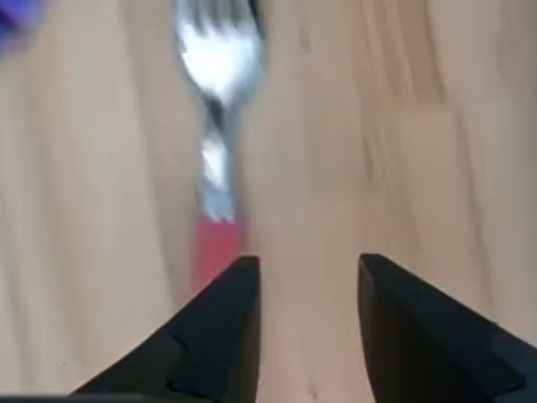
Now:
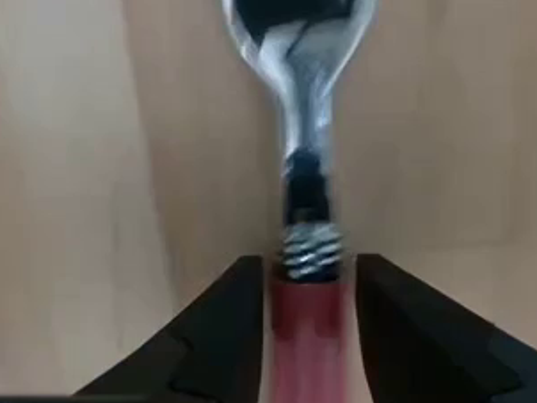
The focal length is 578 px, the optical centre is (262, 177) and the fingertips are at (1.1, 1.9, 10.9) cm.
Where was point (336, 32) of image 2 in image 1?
[243, 70]
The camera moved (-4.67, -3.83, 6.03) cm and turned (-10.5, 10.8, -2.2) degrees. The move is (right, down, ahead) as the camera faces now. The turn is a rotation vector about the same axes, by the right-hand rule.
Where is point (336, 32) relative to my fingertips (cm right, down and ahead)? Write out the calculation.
Match in image 1: (243, 70)
Lens distortion: small
With the camera's turn undone = (243, 70) rotated by (10.5, -10.8, 2.2) degrees = (134, -52)
Disparity in x = 134 - 336 = -202 px
Pixels from centre = 134 - 262 = -128 px
Depth = (focal length * move right - pixels from centre * move ahead) / disparity = (578 * (-4.67) - (-128) * 6.03) / (-202) = (-2699.26 - (-771.84)) / (-202) = -1927.42 / (-202) = 9.5 cm
Right of the camera = (x - centre x) * depth / focal length = (336 - 262) * 9.5 / 578 = 1.2 cm
Down from the camera = (y - centre y) * depth / focal length = (32 - 177) * 9.5 / 578 = -2.4 cm
From the fingertips = (right, down, depth) - fingertips = (1.2, -2.4, 9.5) - (1.1, 1.9, 10.9) = (0.1, -4.3, -1.4) cm
Between the fingers? no
